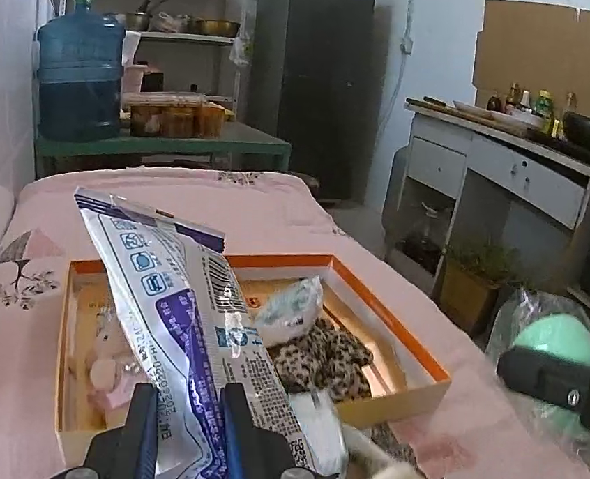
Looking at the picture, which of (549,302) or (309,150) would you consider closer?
(549,302)

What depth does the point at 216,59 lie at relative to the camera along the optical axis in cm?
246.5

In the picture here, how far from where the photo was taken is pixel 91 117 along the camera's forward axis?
3.800 feet

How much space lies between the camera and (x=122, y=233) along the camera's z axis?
4.85 inches

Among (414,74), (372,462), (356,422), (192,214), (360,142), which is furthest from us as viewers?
(360,142)

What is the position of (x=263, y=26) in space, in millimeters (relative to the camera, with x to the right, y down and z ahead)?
(-120, -1262, 2323)

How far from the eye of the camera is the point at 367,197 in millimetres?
2820

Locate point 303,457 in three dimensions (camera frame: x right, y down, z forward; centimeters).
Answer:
(0.6, 7.3, 13.3)

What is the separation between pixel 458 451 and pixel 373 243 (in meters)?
1.98

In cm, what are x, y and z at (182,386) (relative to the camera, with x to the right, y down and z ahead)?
(-3.0, 4.0, 10.8)

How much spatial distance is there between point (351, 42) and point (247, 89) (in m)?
0.71

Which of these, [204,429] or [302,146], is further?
[302,146]

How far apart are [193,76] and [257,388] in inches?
101.72

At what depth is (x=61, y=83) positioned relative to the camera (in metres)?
1.06

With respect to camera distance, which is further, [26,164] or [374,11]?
[374,11]

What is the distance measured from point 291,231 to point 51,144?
0.84 metres

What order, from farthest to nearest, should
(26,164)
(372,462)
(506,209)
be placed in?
(506,209)
(26,164)
(372,462)

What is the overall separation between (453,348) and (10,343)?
439 millimetres

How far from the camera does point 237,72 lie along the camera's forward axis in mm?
2344

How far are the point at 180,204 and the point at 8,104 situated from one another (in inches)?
14.51

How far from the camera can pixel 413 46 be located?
7.554 feet

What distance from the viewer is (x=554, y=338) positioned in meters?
0.15

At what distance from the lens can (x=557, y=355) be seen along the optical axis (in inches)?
5.87
